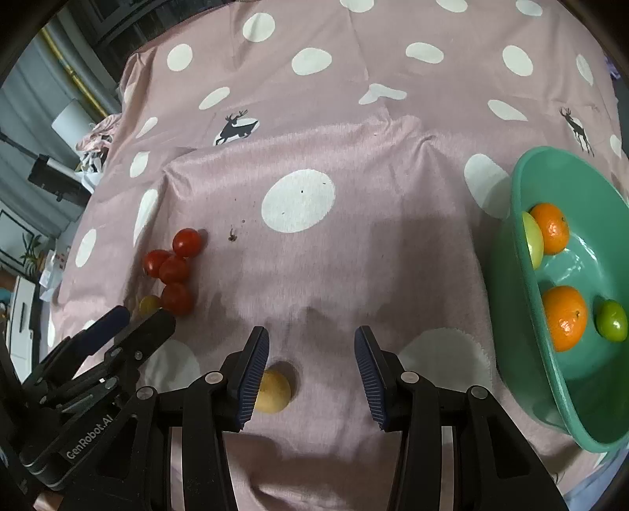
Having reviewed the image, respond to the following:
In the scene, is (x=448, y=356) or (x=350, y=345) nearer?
(x=448, y=356)

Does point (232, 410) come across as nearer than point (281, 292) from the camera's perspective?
Yes

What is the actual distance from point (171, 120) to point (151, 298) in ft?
1.315

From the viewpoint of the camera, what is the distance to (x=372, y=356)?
0.298 feet

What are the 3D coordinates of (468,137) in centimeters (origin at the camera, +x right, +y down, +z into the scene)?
(14.8, -12.6, 17.1)

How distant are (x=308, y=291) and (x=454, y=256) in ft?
0.324

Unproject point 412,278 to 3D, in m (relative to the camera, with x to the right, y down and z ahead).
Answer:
(0.063, 0.006, 0.146)

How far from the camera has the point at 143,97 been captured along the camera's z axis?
0.349 meters

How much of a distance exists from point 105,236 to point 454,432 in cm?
42.2

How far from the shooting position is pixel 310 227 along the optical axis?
190 mm

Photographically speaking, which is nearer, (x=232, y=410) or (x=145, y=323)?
(x=232, y=410)

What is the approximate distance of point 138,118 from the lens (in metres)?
0.380

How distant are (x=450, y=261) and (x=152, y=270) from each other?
23.5 centimetres

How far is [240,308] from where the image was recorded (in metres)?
0.174

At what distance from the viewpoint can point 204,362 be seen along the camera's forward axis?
0.533 feet

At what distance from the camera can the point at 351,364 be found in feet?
0.461

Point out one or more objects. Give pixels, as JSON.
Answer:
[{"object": "pale fruit", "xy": [533, 240]}, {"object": "green bowl", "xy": [523, 283]}]

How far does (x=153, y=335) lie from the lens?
0.360 ft
